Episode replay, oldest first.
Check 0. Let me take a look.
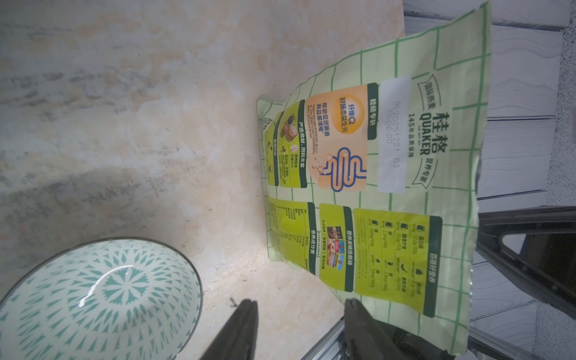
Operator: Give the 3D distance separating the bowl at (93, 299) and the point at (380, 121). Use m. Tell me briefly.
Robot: My estimate is 0.268 m.
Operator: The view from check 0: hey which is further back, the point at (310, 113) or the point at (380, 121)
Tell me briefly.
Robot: The point at (310, 113), I'd say.
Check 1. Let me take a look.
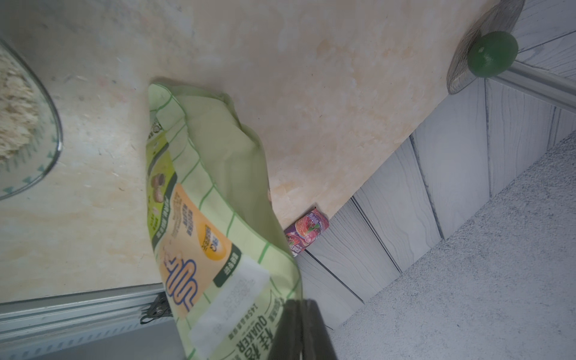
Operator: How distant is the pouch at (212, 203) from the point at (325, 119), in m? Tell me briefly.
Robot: I get 0.243 m.
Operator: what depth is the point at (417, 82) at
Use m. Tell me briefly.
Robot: It's about 0.372 m away.
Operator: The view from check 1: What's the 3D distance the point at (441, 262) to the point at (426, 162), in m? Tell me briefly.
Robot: Looks like 0.242 m.
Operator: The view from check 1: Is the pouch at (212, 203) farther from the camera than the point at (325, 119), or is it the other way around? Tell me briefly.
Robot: The point at (325, 119) is further.
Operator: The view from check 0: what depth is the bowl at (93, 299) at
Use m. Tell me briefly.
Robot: The depth is 0.171 m.
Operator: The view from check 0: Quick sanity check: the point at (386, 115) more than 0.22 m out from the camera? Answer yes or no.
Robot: No.
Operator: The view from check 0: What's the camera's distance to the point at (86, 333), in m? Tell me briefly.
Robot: Around 0.162 m.
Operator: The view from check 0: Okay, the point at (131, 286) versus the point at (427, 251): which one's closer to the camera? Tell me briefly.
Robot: The point at (427, 251) is in front.
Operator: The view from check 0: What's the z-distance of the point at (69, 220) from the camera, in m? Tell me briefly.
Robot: Somewhere near 0.167 m.
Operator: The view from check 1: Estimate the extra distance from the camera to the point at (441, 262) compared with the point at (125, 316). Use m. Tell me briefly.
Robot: It's 0.174 m farther away.
